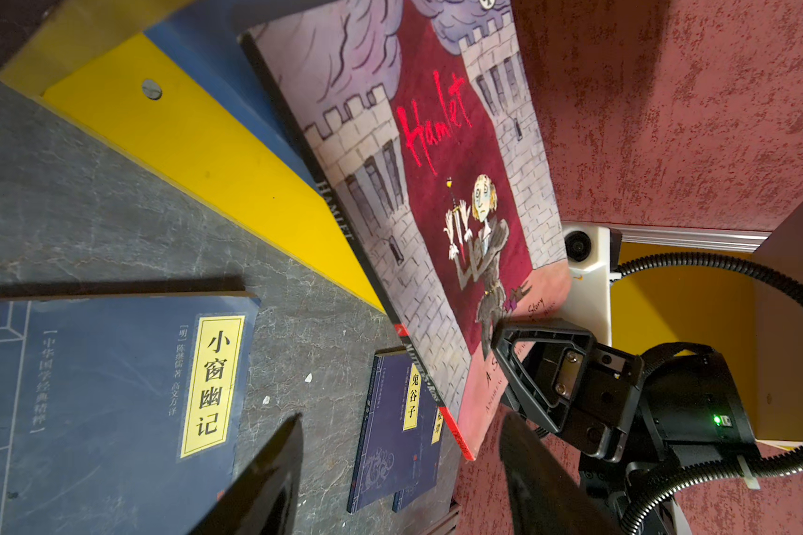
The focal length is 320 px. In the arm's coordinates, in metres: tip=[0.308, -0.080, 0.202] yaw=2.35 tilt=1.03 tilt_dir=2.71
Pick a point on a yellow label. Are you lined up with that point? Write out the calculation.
Yellow label: pixel (219, 337)
Spot straight below the gripper: (140, 313)
Offset right in the image ≈ 0.043 m
Offset up in the image ≈ -0.029 m
Image right, in the arm's axes = (cos(yaw), sin(yaw)) = (cos(2.35), sin(2.35)) = (-0.703, 0.711)
Image up, in the arm's axes = (-sin(yaw), cos(yaw)) = (-0.711, -0.703)
Move = offset right × image right + offset up × image up = 0.043 × (-0.703, 0.711) + (-0.029) × (-0.711, -0.703) = (-0.010, 0.051) m
Goal = tip + move = (0.308, -0.080) + (-0.010, 0.051) = (0.298, -0.029) m
Distance to move = √((-0.010)² + 0.051²) = 0.052 m
Lined up (within 0.02 m)? 0.052 ≥ 0.02, so no
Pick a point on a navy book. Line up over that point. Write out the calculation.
Navy book: pixel (115, 383)
Spot straight below the gripper: (140, 313)
Offset right in the image ≈ -0.015 m
Offset up in the image ≈ -0.035 m
Image right, in the arm's axes = (cos(yaw), sin(yaw)) = (cos(2.35), sin(2.35)) = (-0.703, 0.711)
Image up, in the arm's axes = (-sin(yaw), cos(yaw)) = (-0.711, -0.703)
Move = offset right × image right + offset up × image up = -0.015 × (-0.703, 0.711) + (-0.035) × (-0.711, -0.703) = (0.035, 0.014) m
Goal = tip + move = (0.308, -0.080) + (0.035, 0.014) = (0.343, -0.066) m
Distance to move = √(0.035² + 0.014²) = 0.038 m
Lined up to begin with (within 0.02 m)? 0.038 ≥ 0.02, so no
